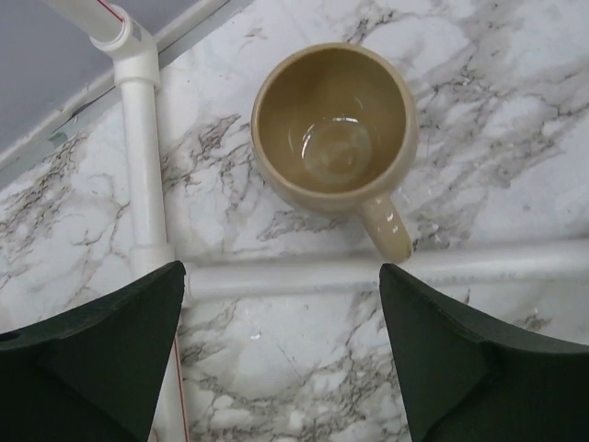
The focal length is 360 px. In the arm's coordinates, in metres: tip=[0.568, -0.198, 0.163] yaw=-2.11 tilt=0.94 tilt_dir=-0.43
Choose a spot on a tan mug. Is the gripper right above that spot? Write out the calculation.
Tan mug: at (334, 117)
Where the gripper would land: (311, 260)
Error right in the image: about 0.018 m
Error up in the image: about 0.096 m
Image right, in the arm's axes = (cos(yaw), sin(yaw)) = (cos(-2.11), sin(-2.11)) = (-0.513, -0.858)
Image up, in the arm's axes = (-sin(yaw), cos(yaw)) = (0.858, -0.513)
Move = error right * image right + error up * image up = 0.018 * (-0.513, -0.858) + 0.096 * (0.858, -0.513) = (0.073, -0.065) m
Target = tip + move = (0.568, -0.198) + (0.073, -0.065) = (0.641, -0.263) m
Distance to move = sqrt(0.073^2 + (-0.065)^2) = 0.098 m
Lined up (within 0.02 m)? 0.098 >= 0.02, so no
